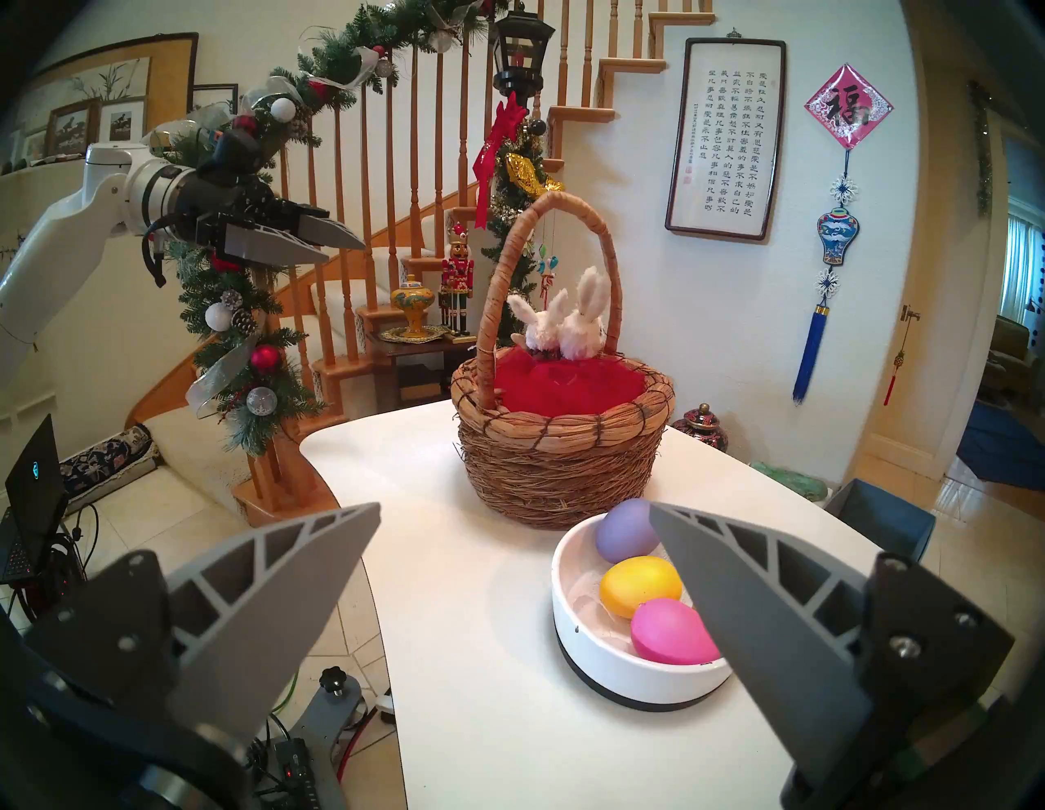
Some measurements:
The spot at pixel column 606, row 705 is 0.0 inches above the tabletop.
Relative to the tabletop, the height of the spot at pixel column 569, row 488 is 2.2 inches.
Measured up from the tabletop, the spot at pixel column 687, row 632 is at 2.1 inches.
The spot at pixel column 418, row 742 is 0.0 inches above the tabletop.
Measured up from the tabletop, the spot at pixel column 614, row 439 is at 4.1 inches.
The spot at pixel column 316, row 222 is 10.5 inches above the tabletop.
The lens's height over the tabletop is 9.8 inches.
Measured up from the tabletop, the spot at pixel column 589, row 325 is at 6.3 inches.
